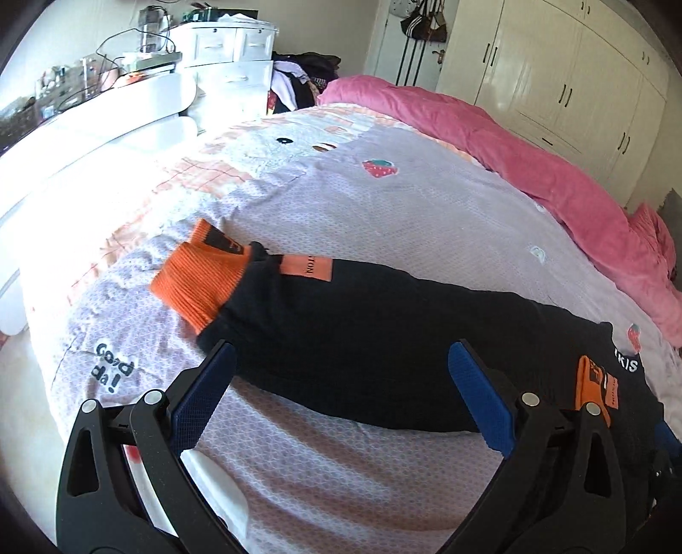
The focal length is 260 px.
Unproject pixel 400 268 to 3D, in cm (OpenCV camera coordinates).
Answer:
(5.5, -0.3, 23.9)

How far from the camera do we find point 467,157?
54.7 centimetres

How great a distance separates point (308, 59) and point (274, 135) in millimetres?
1707

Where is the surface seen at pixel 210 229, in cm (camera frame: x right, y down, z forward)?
(-9.6, -3.1, 17.6)

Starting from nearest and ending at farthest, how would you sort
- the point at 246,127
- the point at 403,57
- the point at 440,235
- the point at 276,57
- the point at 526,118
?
1. the point at 440,235
2. the point at 246,127
3. the point at 276,57
4. the point at 526,118
5. the point at 403,57

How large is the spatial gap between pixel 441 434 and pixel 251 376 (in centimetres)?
12.6

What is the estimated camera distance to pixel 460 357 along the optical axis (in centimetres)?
9.6

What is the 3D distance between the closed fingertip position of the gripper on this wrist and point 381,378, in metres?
0.05

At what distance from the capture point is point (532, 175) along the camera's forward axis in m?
0.47

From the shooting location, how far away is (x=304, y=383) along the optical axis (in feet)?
0.48

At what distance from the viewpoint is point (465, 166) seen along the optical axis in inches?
17.76

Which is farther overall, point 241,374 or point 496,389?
point 241,374

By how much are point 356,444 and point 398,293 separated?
0.12 m

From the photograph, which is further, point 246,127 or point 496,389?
point 246,127

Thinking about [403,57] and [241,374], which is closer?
[241,374]

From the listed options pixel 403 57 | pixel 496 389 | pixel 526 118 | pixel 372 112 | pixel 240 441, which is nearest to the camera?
pixel 496 389

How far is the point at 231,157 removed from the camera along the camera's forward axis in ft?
1.13

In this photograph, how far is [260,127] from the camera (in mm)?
461

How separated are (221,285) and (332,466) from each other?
0.13 metres

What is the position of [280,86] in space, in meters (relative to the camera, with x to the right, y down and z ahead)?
(-0.342, -1.052, 1.195)

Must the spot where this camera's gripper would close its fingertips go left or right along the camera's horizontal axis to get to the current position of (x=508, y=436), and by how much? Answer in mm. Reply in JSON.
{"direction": "right", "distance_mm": 48}

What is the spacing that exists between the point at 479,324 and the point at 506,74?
264.0cm

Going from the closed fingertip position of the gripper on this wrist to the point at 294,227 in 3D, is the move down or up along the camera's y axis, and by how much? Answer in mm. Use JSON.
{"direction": "up", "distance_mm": 78}

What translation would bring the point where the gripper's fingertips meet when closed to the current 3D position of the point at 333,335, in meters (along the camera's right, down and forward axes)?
(-0.004, 0.008, 0.040)

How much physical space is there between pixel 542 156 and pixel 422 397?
26.50 inches

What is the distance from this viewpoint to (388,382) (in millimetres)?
154

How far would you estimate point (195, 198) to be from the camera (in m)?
0.26
